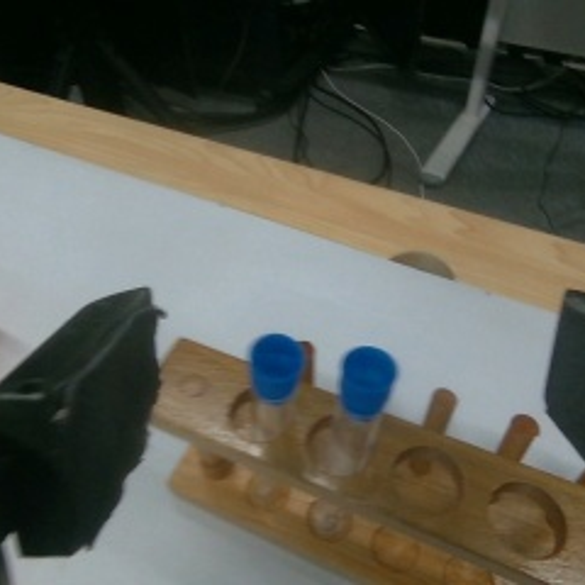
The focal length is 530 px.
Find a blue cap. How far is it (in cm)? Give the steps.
Position in the image: (369, 366)
Opposite edges: (369, 347), (369, 418)
Apparent span = 418 - 347 = 71 px
Real span: about 2.0 cm
Distance = focal length * real span / apparent span = 530 * 2.0 / 71 = 14.9 cm
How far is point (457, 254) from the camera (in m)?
0.387
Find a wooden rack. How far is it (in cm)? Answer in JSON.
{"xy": [461, 517], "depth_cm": 16.1}
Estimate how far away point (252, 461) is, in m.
0.178
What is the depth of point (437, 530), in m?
0.159
